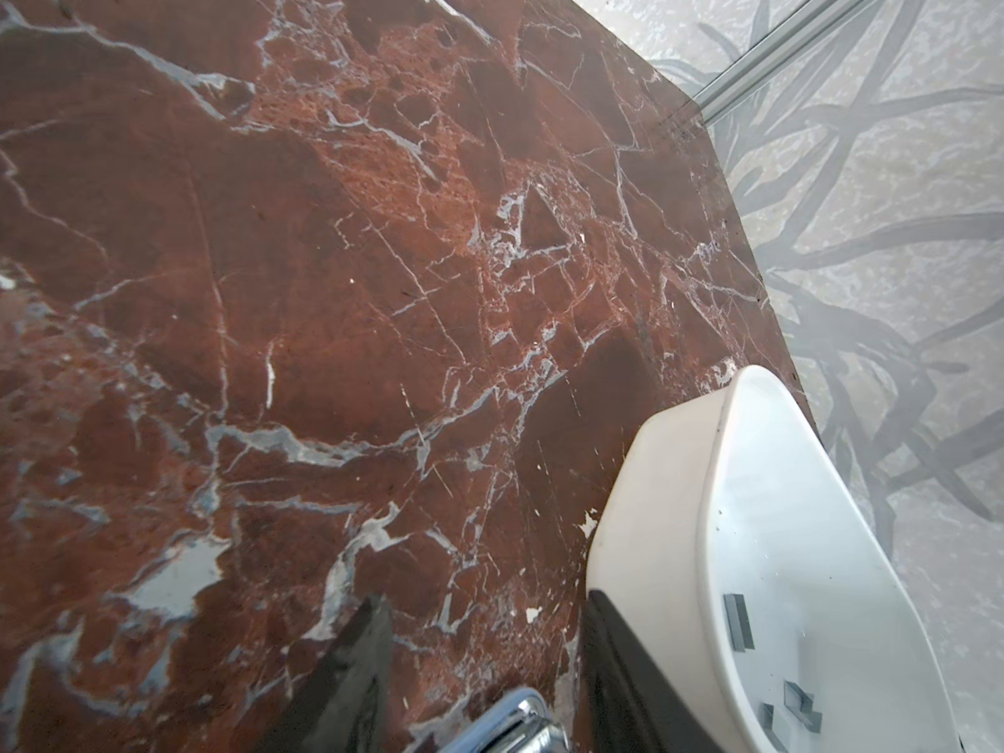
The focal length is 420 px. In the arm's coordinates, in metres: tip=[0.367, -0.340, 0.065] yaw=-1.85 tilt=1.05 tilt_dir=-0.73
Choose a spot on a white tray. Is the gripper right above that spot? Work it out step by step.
White tray: at (655, 509)
Where the gripper would land: (379, 609)
Gap right in the picture ≈ 0.097 m
Gap up in the picture ≈ 0.031 m
Picture right, in the arm's axes = (cos(yaw), sin(yaw)) = (cos(-1.85), sin(-1.85)) = (-0.276, -0.961)
Picture up, in the arm's axes = (-sin(yaw), cos(yaw)) = (0.961, -0.276)
Move = gap right × picture right + gap up × picture up = 0.097 × (-0.276, -0.961) + 0.031 × (0.961, -0.276) = (0.003, -0.102) m
New position = tip + move = (0.367, -0.340) + (0.003, -0.102) = (0.370, -0.442) m
Length of the move = √(0.003² + (-0.102)²) = 0.102 m
Lined up (within 0.02 m)? 0.102 ≥ 0.02, so no
